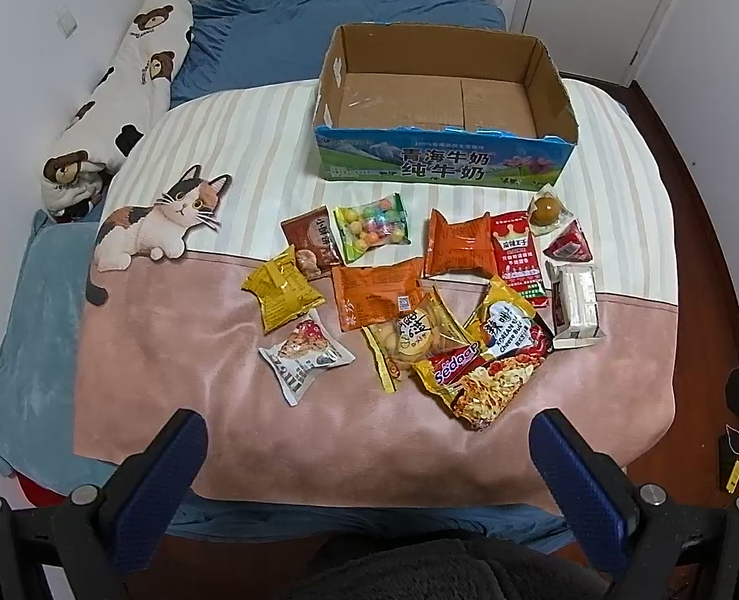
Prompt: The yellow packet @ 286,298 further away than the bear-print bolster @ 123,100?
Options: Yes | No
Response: No

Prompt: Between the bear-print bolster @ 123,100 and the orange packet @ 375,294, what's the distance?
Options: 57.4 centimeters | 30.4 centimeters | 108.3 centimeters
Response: 108.3 centimeters

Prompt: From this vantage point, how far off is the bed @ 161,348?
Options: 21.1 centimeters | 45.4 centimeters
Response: 45.4 centimeters

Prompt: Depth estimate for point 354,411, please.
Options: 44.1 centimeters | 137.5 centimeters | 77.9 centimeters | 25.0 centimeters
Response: 44.1 centimeters

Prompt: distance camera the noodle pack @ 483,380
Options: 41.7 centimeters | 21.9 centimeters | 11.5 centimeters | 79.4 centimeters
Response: 41.7 centimeters

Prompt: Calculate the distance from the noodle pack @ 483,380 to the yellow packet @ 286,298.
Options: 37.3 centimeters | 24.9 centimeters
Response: 24.9 centimeters

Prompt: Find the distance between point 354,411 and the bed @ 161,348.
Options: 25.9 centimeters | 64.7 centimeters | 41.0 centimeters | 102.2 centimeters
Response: 25.9 centimeters

